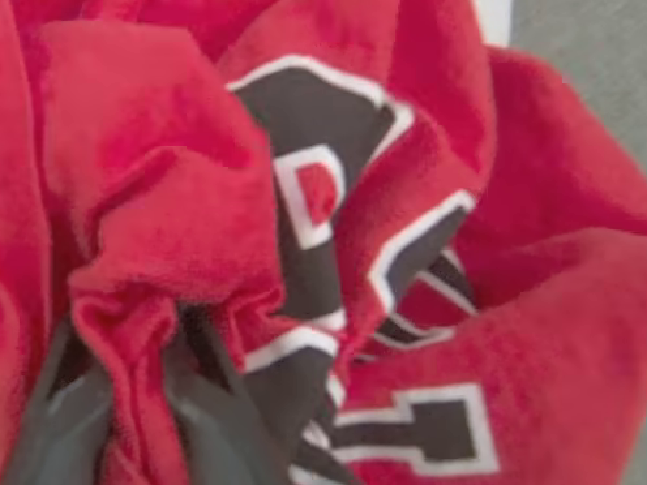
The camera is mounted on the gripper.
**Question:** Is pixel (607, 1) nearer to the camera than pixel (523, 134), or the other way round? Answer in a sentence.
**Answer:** That would be pixel (523, 134).

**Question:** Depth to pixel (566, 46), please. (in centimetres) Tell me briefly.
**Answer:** Estimated at 20.7 cm.

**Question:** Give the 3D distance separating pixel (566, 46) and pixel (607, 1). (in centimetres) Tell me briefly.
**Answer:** About 2.2 cm, straight-line.

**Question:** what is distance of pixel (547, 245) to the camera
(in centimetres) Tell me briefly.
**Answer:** Estimated at 13.9 cm.

